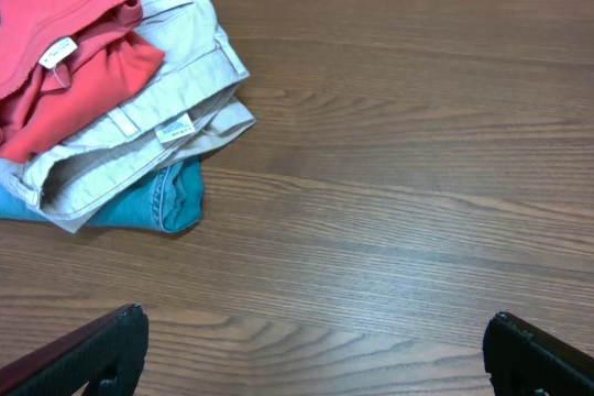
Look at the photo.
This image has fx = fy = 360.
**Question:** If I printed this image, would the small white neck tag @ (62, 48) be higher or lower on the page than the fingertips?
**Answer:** Higher.

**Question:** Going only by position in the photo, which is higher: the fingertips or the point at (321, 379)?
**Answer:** The fingertips.

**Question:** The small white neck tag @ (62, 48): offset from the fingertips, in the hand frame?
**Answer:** 8.4 inches to the left / 2.2 inches up / 9.7 inches forward.

